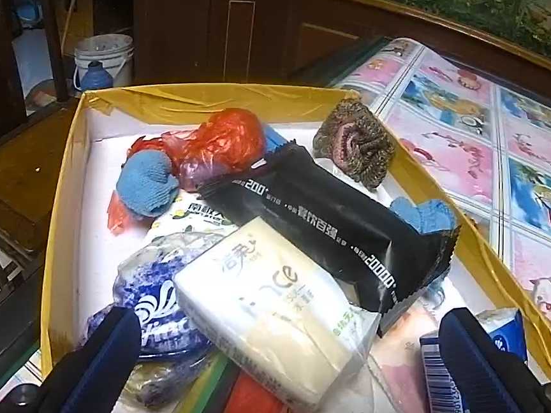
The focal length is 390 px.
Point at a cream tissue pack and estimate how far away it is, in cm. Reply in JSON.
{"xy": [273, 313], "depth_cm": 12.9}
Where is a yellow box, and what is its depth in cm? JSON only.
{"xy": [58, 217], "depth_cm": 16.6}
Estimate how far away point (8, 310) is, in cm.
17.5
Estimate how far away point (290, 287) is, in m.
0.138
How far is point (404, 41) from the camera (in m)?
0.663
